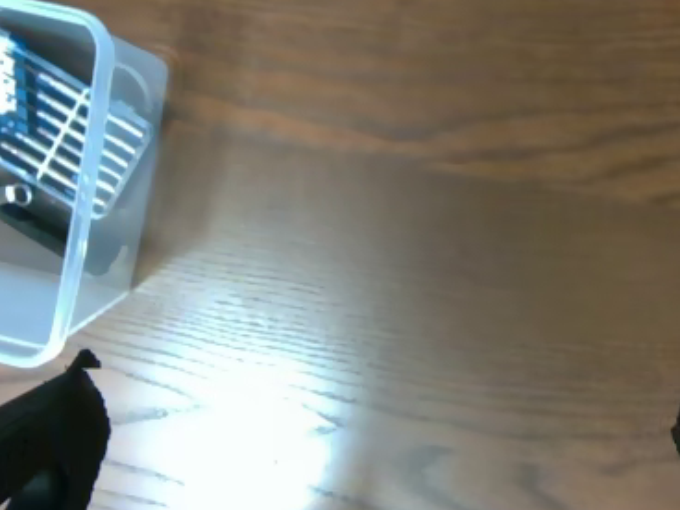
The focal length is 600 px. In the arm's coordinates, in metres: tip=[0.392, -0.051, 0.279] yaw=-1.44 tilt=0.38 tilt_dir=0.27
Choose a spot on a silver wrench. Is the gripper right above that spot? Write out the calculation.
Silver wrench: at (15, 193)
Where the gripper would land: (413, 228)
Gap right in the picture ≈ -0.258 m
Gap up in the picture ≈ 0.022 m
Picture right, in the arm's axes = (cos(yaw), sin(yaw)) = (cos(-1.44), sin(-1.44)) = (0.130, -0.991)
Picture up, in the arm's axes = (-sin(yaw), cos(yaw)) = (0.991, 0.130)
Move = gap right * picture right + gap up * picture up = -0.258 * (0.130, -0.991) + 0.022 * (0.991, 0.130) = (-0.012, 0.259) m
Goal = tip + move = (0.392, -0.051) + (-0.012, 0.259) = (0.380, 0.208) m
Length of the move = sqrt((-0.012)^2 + 0.259^2) = 0.259 m
Lined up (within 0.02 m)? 0.259 >= 0.02, so no
